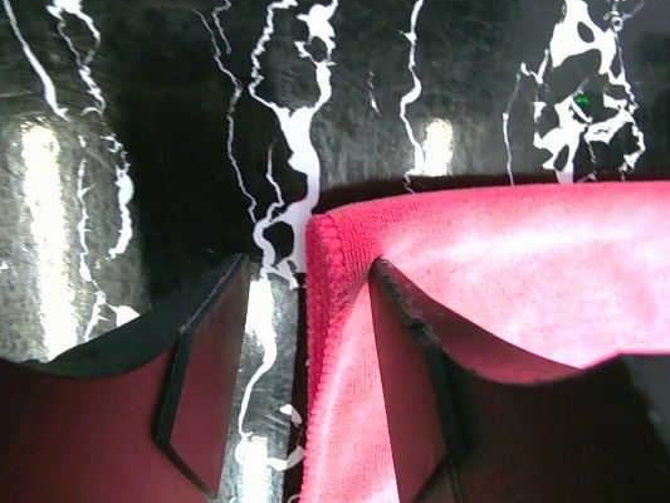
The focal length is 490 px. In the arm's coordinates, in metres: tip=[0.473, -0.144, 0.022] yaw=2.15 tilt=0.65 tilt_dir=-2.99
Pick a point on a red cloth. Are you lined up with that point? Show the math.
Red cloth: pixel (581, 274)
Going straight down, the gripper lands at: (307, 270)
Offset right in the image ≈ 0.101 m
Offset up in the image ≈ -0.011 m
Image right, in the arm's axes = (cos(yaw), sin(yaw)) = (cos(2.15), sin(2.15)) = (-0.547, 0.837)
Image up, in the arm's axes = (-sin(yaw), cos(yaw)) = (-0.837, -0.547)
Move = offset right × image right + offset up × image up = 0.101 × (-0.547, 0.837) + (-0.011) × (-0.837, -0.547) = (-0.046, 0.091) m
New position = tip + move = (0.473, -0.144) + (-0.046, 0.091) = (0.427, -0.053) m
Distance to move = √((-0.046)² + 0.091²) = 0.102 m
Lined up (within 0.02 m)? 0.102 ≥ 0.02, so no
